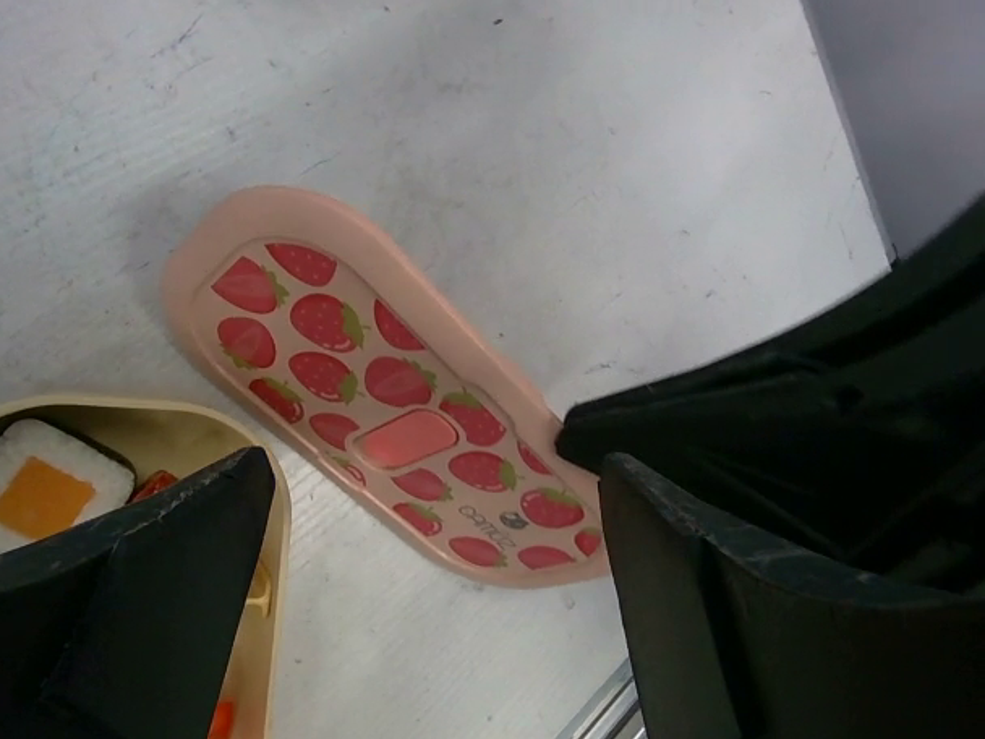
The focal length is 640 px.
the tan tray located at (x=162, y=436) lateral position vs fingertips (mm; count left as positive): 91
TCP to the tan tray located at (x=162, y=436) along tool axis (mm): 39
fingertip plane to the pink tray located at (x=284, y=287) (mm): 59
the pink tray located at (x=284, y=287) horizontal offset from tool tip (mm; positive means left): 45
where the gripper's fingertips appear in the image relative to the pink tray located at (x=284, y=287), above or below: below
